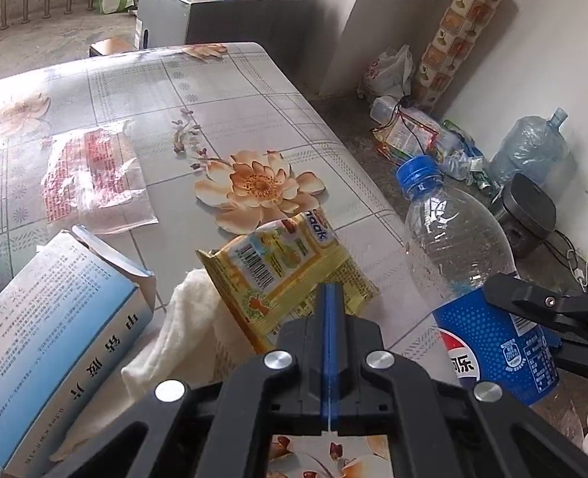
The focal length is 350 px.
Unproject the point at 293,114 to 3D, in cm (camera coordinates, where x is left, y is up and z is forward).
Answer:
(0.2, 14.0, 37.1)

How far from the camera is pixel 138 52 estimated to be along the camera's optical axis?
1.194 ft

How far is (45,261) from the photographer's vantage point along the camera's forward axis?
0.160 metres

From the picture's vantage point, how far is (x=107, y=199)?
9.08 inches

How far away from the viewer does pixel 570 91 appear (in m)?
1.027

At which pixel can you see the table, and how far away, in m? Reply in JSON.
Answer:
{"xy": [148, 98], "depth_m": 0.318}

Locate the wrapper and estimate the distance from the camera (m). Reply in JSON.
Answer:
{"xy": [284, 266], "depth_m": 0.200}

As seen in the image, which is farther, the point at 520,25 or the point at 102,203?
the point at 520,25

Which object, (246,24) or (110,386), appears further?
(246,24)

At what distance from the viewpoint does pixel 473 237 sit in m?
0.179

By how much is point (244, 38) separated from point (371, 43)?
1.995 ft

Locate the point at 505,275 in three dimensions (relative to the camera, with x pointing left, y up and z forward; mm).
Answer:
(-113, -22, 159)

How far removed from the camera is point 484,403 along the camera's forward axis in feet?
0.196

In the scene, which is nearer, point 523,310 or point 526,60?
point 523,310

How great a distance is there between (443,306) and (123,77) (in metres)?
0.386

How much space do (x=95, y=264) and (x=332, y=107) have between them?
134.5 centimetres

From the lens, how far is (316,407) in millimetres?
71

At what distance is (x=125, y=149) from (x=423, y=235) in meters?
0.248

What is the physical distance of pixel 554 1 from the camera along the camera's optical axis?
884 mm
